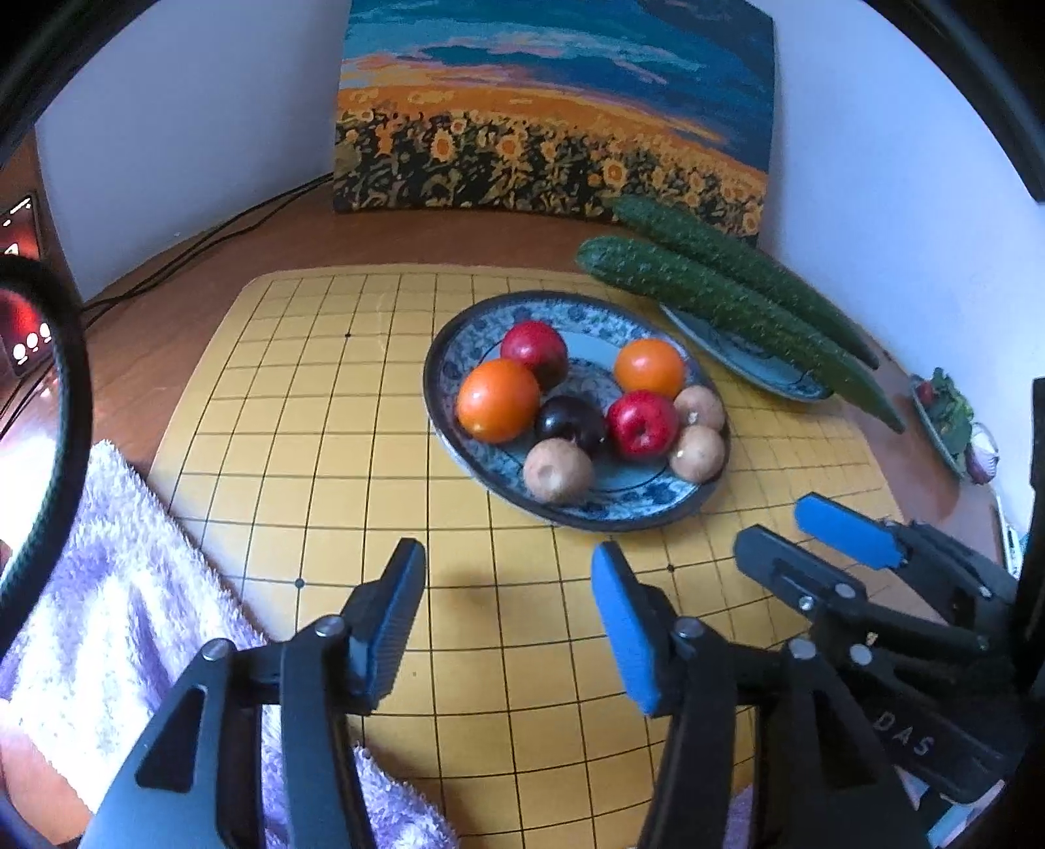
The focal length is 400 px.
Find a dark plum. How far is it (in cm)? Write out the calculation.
Position in the image: (570, 422)
Endpoints: (538, 412), (607, 433)
Span in pixels = sqrt((607 - 538)^2 + (433 - 412)^2) = 72 px
Physical span: about 2.8 cm
Distance from the camera = focal length * physical span / span in pixels = 400 * 2.8 / 72 = 15.6 cm
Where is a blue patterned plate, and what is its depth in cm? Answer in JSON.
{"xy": [458, 340], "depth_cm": 19.0}
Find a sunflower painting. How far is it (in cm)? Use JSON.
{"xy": [556, 112], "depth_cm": 28.3}
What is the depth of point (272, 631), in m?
0.11
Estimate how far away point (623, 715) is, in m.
0.11
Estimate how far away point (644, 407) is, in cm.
15.0
